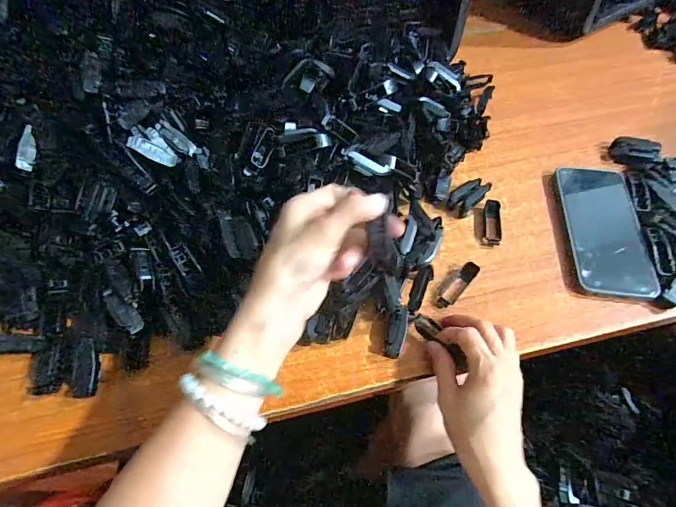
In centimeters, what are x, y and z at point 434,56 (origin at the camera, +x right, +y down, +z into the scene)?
(13.1, -26.8, 53.8)

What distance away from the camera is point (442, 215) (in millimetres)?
444

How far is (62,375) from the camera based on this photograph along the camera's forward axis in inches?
13.60

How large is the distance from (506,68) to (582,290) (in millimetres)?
354

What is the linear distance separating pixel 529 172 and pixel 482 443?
334mm

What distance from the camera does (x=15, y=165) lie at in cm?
38.7

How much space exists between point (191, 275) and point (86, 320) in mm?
99

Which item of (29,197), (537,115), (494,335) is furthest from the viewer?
(537,115)

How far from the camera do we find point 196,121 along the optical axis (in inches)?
17.39

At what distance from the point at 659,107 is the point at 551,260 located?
1.075 feet

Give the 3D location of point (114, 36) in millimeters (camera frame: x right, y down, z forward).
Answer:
(-258, -250, 455)

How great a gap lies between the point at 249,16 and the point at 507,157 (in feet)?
1.236

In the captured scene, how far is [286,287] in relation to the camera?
10.00 inches

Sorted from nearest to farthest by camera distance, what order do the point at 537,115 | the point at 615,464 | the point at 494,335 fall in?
the point at 494,335 < the point at 537,115 < the point at 615,464

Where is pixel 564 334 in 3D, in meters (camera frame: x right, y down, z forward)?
(0.216, 0.077, 0.376)

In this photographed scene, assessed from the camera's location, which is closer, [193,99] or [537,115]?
[193,99]

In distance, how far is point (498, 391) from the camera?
0.297 metres

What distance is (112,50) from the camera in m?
0.450

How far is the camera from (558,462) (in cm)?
64.2

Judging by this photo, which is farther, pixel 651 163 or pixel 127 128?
pixel 651 163

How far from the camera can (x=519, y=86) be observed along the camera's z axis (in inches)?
21.95

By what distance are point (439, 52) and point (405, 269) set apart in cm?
33.4

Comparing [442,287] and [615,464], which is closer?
[442,287]
